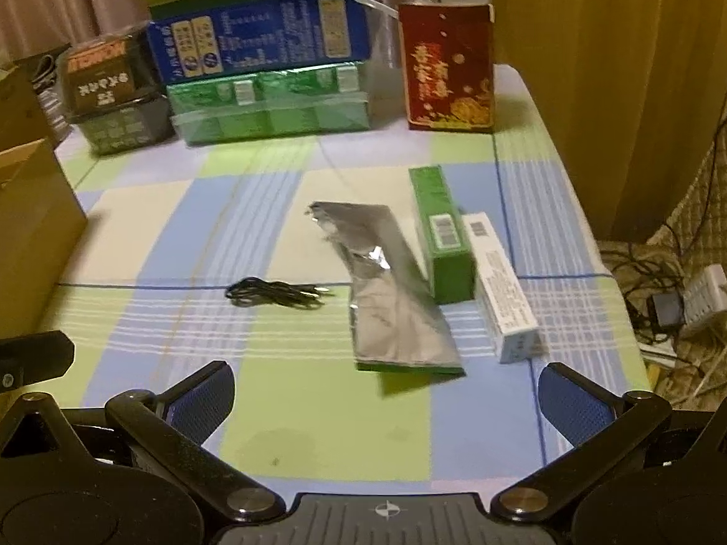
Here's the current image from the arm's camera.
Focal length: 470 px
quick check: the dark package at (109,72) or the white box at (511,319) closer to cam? white box
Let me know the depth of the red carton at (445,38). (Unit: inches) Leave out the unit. 18.1
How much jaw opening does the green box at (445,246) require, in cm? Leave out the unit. 3.5
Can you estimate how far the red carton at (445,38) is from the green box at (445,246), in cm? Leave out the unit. 25.3
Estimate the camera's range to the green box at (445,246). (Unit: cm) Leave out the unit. 34.5
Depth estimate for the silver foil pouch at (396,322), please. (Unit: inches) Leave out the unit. 12.7
